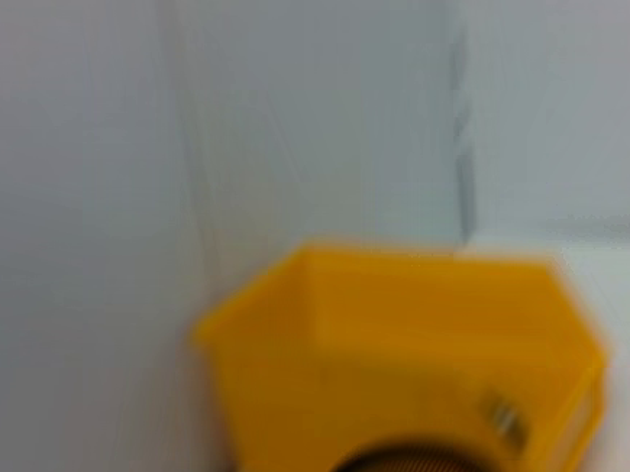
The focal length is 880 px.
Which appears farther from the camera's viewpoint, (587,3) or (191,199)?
(587,3)

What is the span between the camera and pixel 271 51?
1.938ft

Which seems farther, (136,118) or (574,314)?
(574,314)

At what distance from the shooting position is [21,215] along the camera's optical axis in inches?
16.97

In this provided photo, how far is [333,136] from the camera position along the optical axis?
2.194 feet

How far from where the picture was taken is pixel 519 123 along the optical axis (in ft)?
2.92

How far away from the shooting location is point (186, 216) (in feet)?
1.75

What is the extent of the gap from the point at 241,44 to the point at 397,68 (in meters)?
0.21

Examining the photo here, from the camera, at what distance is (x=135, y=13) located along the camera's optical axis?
1.582ft

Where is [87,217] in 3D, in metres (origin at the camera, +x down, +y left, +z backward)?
(-0.010, 0.122, -0.468)

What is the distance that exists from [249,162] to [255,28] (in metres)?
0.09

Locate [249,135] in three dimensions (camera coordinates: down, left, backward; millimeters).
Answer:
(-66, 43, -580)

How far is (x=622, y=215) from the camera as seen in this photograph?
34.30 inches

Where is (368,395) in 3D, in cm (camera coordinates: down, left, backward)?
(8.8, -2.9, -48.6)

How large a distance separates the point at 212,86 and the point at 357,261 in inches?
6.41

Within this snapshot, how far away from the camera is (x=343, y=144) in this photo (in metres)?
0.68

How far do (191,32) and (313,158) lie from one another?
15.8cm

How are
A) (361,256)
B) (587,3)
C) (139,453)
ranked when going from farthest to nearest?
(587,3), (361,256), (139,453)

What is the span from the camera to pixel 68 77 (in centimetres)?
44.7

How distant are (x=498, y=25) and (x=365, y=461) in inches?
22.06

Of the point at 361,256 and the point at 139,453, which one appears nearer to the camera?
the point at 139,453

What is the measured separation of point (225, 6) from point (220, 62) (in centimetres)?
3.4

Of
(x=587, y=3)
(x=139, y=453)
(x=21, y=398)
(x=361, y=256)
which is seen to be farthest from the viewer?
(x=587, y=3)
